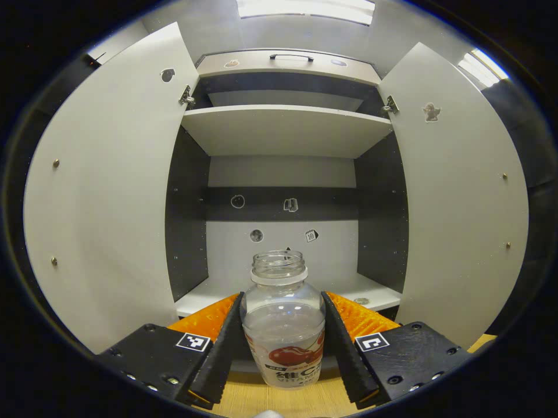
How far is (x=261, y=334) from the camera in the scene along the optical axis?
9.5 cm

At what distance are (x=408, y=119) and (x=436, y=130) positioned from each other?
0.07 m

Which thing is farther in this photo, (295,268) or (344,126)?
(344,126)

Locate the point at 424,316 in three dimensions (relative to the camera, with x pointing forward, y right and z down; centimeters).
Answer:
(18.6, 23.9, 20.3)

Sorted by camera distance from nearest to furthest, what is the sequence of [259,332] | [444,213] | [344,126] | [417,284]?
[259,332], [444,213], [417,284], [344,126]

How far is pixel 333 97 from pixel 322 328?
0.48 meters

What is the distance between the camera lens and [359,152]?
412 millimetres

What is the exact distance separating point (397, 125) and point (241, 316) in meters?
0.40

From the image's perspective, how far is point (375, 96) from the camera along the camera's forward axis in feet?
1.01

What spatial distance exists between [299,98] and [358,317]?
0.47 meters

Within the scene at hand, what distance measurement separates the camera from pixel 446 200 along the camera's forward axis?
184 millimetres

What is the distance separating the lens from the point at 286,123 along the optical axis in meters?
0.30

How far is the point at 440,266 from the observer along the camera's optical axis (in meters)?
0.18

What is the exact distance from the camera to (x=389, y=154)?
0.32 metres

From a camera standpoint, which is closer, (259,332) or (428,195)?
(259,332)

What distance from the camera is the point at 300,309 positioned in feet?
0.34

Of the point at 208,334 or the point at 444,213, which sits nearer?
the point at 208,334

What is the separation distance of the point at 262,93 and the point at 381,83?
0.894 ft

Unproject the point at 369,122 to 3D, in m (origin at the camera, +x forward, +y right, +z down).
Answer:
(0.270, 0.156, -0.175)

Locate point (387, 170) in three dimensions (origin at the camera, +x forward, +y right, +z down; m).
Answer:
(0.332, 0.219, -0.090)

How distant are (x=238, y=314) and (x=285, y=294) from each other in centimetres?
4.3

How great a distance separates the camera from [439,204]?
198 mm

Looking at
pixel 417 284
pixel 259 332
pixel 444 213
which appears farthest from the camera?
pixel 417 284
